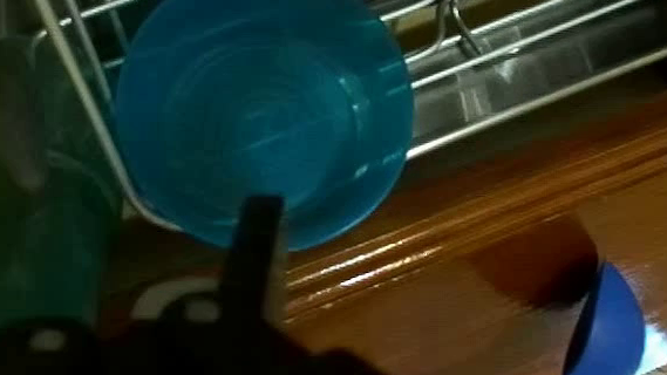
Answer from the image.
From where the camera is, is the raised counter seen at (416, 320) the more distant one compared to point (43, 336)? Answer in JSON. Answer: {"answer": true}
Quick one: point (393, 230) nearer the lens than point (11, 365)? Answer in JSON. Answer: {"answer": false}
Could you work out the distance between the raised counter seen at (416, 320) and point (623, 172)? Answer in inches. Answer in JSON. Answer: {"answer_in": 5.0}
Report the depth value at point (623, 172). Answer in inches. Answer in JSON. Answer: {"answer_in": 16.8}
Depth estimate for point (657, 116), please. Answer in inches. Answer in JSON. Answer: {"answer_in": 17.1}
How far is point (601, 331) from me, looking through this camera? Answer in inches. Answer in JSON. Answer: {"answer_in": 17.0}
